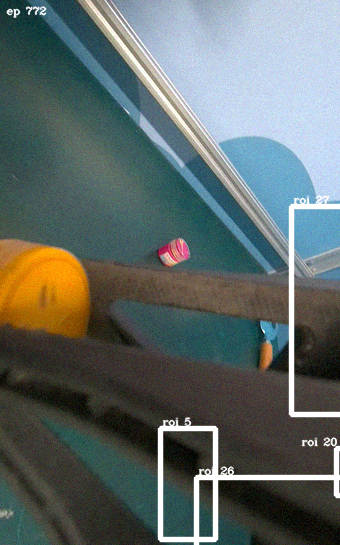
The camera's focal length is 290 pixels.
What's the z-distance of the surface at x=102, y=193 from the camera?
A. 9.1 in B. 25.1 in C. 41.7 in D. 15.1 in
D
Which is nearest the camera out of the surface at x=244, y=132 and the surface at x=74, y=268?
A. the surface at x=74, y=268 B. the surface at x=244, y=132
A
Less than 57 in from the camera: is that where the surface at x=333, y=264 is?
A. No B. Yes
B
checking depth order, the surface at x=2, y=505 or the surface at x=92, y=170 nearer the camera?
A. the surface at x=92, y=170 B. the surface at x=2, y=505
B
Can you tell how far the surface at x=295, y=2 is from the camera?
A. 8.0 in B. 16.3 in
B
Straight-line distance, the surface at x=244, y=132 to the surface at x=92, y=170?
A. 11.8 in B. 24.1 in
A
